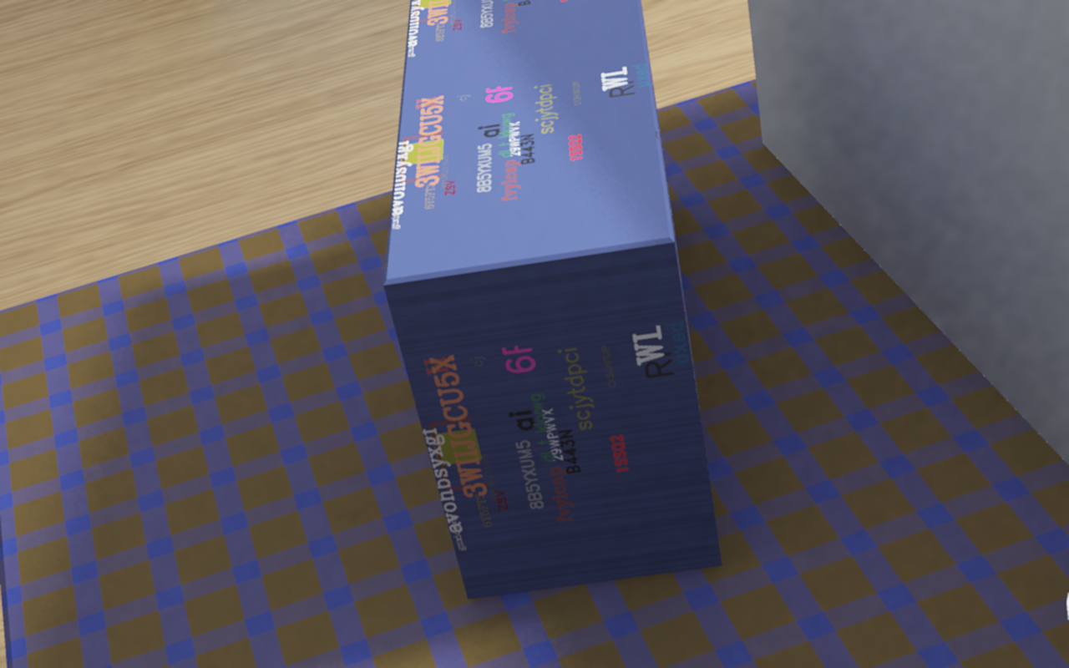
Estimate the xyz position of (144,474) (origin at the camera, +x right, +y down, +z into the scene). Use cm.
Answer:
(-10.1, 3.7, 46.3)

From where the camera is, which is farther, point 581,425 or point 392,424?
point 392,424

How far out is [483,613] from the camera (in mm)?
401

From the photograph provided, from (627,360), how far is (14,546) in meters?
0.179

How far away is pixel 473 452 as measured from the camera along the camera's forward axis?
379 millimetres

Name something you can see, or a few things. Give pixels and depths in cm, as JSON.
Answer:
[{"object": "box", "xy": [545, 296], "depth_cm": 35.5}]

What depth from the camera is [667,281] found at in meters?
0.353

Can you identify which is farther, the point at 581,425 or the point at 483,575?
the point at 483,575

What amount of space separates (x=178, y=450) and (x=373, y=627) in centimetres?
9.4

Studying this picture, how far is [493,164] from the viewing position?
0.381m

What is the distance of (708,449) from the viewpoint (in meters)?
0.433

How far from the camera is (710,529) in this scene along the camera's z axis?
15.47 inches

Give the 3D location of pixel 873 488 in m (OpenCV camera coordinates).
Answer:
(0.079, 0.036, 0.412)

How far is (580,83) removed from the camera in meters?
0.404

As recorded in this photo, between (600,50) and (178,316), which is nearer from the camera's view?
(600,50)

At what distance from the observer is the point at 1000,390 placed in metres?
0.431

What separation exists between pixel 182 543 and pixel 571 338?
13.2 cm

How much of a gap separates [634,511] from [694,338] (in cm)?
9.1
